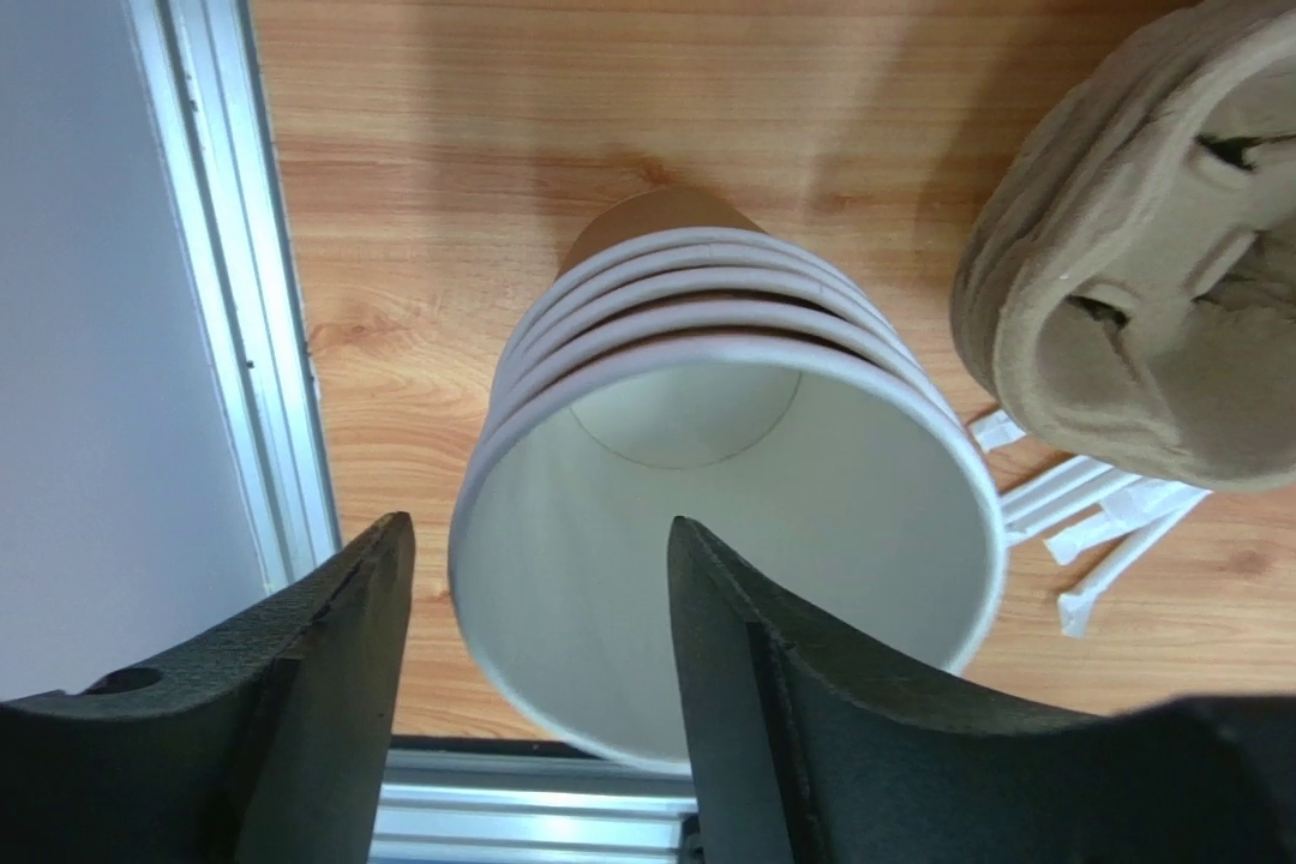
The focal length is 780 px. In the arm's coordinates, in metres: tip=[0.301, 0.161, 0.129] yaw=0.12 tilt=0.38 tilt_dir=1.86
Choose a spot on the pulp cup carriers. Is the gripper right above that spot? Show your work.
Pulp cup carriers: pixel (1155, 270)
Going straight down, the gripper lands at: (569, 320)
Gap right in the image ≈ 0.161 m
Gap up in the image ≈ 0.030 m
Image right, in the arm's axes = (cos(yaw), sin(yaw)) = (cos(0.12), sin(0.12)) = (0.993, 0.120)
Image up, in the arm's axes = (-sin(yaw), cos(yaw)) = (-0.120, 0.993)
Move = gap right × image right + gap up × image up = 0.161 × (0.993, 0.120) + 0.030 × (-0.120, 0.993) = (0.156, 0.049) m
Goal = tip + move = (0.301, 0.161) + (0.156, 0.049) = (0.457, 0.210) m
Length of the move = √(0.156² + 0.049²) = 0.164 m
Lined up (within 0.02 m)? 0.164 ≥ 0.02, so no
